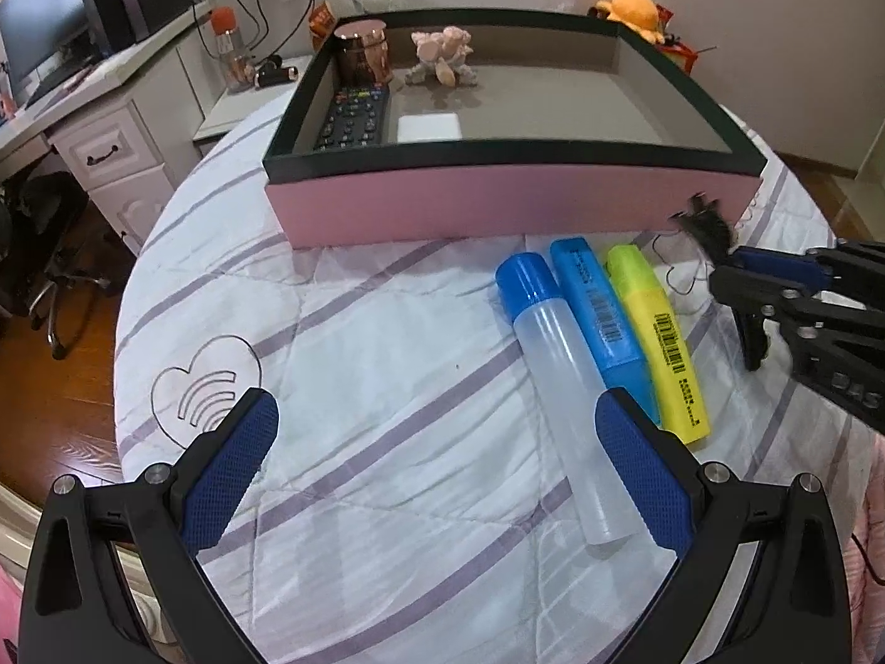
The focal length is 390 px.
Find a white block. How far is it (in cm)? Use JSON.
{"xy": [430, 128], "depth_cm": 21.8}
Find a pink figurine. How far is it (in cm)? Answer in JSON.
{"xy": [443, 56], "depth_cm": 25.9}
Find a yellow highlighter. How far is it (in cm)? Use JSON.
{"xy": [662, 344], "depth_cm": 14.8}
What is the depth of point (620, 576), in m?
0.101
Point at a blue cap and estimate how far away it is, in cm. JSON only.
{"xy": [529, 283], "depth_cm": 16.2}
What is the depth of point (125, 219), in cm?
77.8
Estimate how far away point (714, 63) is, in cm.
102.3
